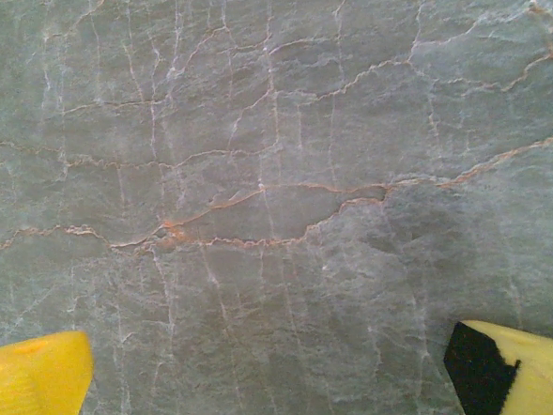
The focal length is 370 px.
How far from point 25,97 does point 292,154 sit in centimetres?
12.5

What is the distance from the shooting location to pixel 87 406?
0.132m

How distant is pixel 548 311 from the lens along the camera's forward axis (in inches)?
3.52

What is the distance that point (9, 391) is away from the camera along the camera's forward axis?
66mm

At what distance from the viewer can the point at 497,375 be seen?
0.078m

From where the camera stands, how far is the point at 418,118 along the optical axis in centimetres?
10.2

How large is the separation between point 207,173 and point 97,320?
0.069 metres

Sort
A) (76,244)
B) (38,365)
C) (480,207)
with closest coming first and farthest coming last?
(38,365)
(480,207)
(76,244)

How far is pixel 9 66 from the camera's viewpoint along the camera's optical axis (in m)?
0.160

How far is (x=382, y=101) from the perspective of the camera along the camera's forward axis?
105 mm

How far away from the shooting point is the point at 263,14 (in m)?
0.120

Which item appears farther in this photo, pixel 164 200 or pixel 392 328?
pixel 164 200

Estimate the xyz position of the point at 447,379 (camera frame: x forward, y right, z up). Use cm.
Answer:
(9.6, 4.4, -4.4)

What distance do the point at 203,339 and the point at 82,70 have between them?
115 mm

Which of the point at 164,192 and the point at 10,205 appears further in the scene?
the point at 10,205

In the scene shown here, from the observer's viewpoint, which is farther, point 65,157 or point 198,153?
point 65,157

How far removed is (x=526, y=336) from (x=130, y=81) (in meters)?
0.143

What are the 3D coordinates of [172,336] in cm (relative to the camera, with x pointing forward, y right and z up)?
(12.3, -3.5, -4.3)

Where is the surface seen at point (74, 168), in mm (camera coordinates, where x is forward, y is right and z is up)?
(142, -80, 15)

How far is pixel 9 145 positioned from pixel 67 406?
0.123 meters

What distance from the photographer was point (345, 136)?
0.108 meters

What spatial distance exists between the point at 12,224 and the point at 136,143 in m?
0.070

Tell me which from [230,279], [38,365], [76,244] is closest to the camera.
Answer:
[38,365]
